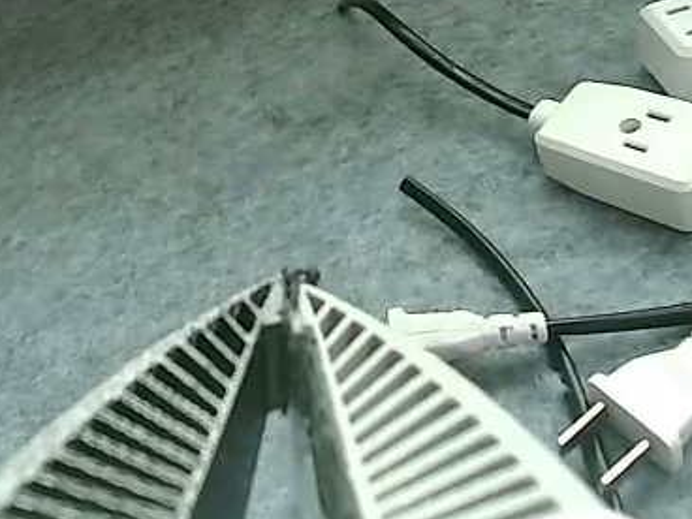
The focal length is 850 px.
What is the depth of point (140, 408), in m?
0.102
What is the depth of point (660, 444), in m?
0.180
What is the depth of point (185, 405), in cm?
10.4
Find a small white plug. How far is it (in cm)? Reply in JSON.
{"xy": [450, 333], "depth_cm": 20.9}
